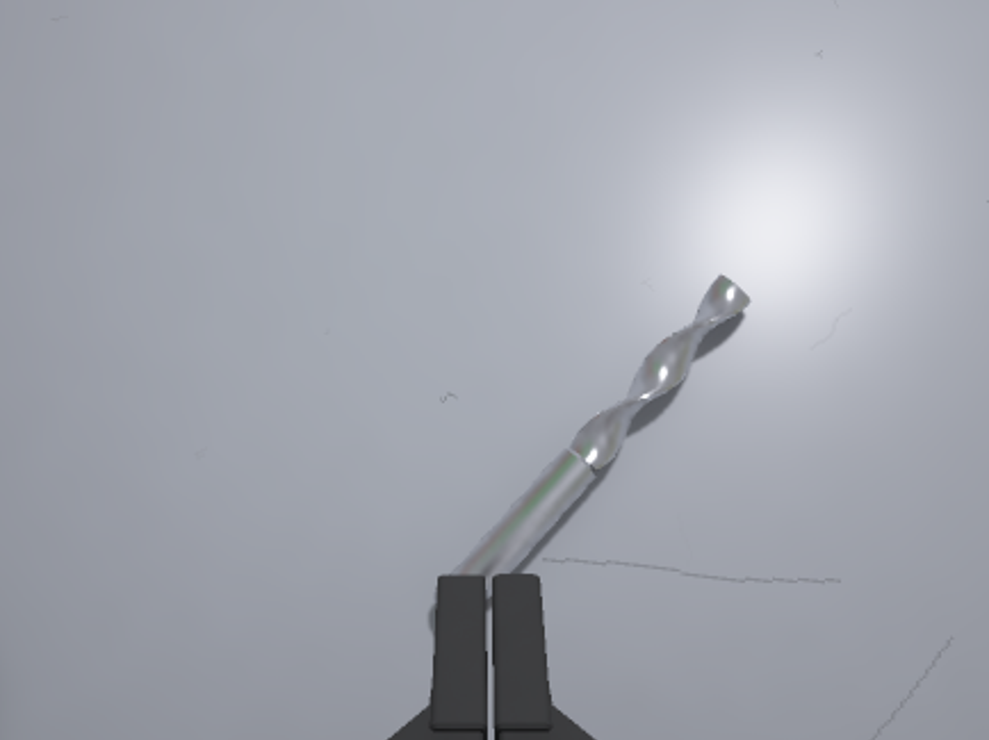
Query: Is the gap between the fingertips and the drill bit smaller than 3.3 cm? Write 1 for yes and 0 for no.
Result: 0
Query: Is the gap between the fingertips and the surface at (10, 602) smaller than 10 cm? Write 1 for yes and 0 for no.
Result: 0
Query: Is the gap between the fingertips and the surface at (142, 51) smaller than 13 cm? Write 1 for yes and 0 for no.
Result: 0
